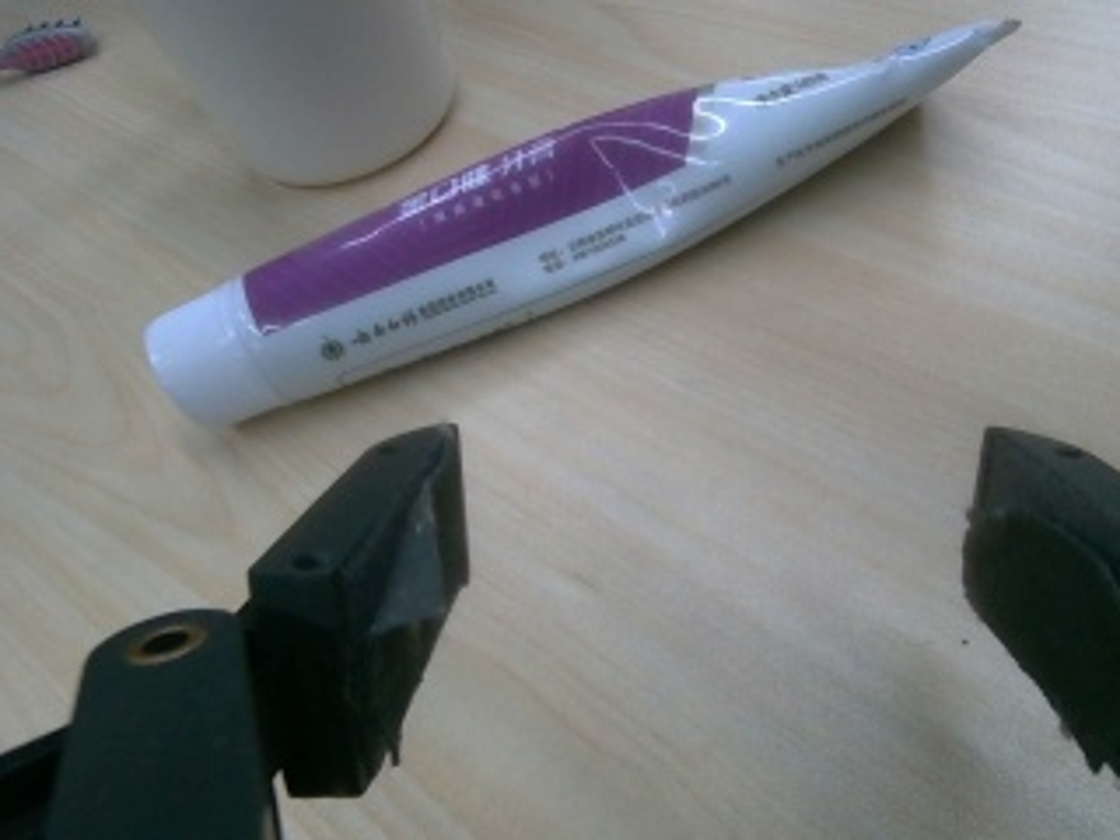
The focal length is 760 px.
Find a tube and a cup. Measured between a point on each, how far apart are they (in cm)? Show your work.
Tube: at (575, 211), depth ≈ 16.5 cm
Cup: at (316, 78), depth ≈ 19.3 cm
Gap in the image plane ≈ 8.0 cm
Depth gap = 19.3 − 16.5 = 2.8 cm
Total distance = √(gap in the image plane² + depth gap²) = √(8.0² + 2.8²) = 8.5 cm
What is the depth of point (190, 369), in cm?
15.5
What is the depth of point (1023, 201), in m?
0.179
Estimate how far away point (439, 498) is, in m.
0.088
